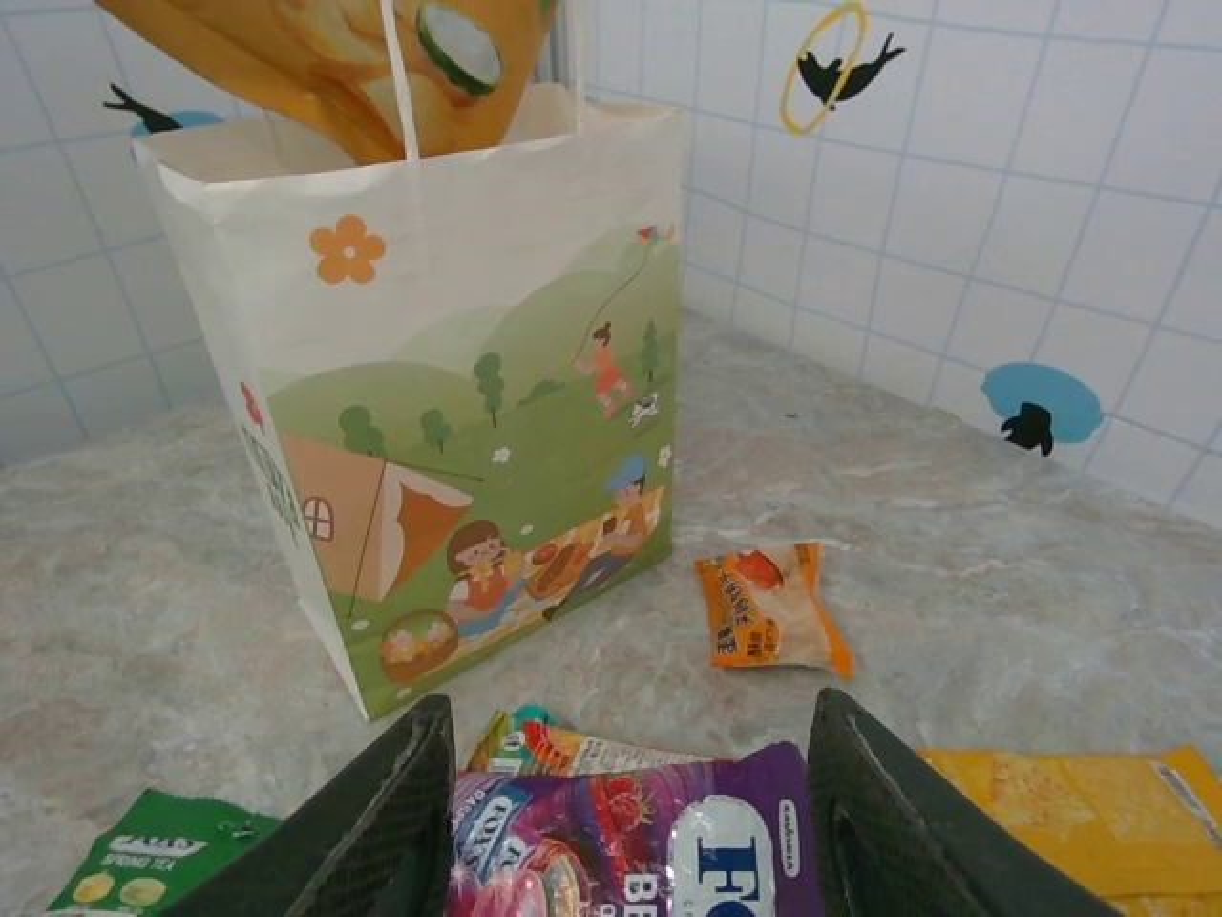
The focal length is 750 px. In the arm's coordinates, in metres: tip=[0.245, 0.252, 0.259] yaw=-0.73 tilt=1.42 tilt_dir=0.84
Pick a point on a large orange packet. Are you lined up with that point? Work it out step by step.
Large orange packet: pixel (302, 58)
Where the gripper would land, going straight down: below the image
Error right in the image ≈ -0.110 m
Error up in the image ≈ 0.224 m
Image right, in the arm's axes = (cos(yaw), sin(yaw)) = (cos(-0.73), sin(-0.73)) = (0.745, -0.667)
Image up, in the arm's axes = (-sin(yaw), cos(yaw)) = (0.667, 0.745)
Move = error right * image right + error up * image up = -0.110 * (0.745, -0.667) + 0.224 * (0.667, 0.745) = (0.067, 0.240) m
Target = tip + move = (0.245, 0.252) + (0.067, 0.240) = (0.312, 0.492) m
Distance to move = sqrt(0.067^2 + 0.240^2) = 0.249 m
Lined up (within 0.02 m)? 0.249 >= 0.02, so no
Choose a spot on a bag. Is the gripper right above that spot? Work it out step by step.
Bag: pixel (440, 333)
Where the gripper would land, going straight down: below the image
Error right in the image ≈ -0.075 m
Error up in the image ≈ 0.210 m
Image right, in the arm's axes = (cos(yaw), sin(yaw)) = (cos(-0.73), sin(-0.73)) = (0.745, -0.667)
Image up, in the arm's axes = (-sin(yaw), cos(yaw)) = (0.667, 0.745)
Move = error right * image right + error up * image up = -0.075 * (0.745, -0.667) + 0.210 * (0.667, 0.745) = (0.084, 0.206) m
Target = tip + move = (0.245, 0.252) + (0.084, 0.206) = (0.329, 0.458) m
Distance to move = sqrt(0.084^2 + 0.206^2) = 0.222 m
Lined up (within 0.02 m)? 0.222 >= 0.02, so no
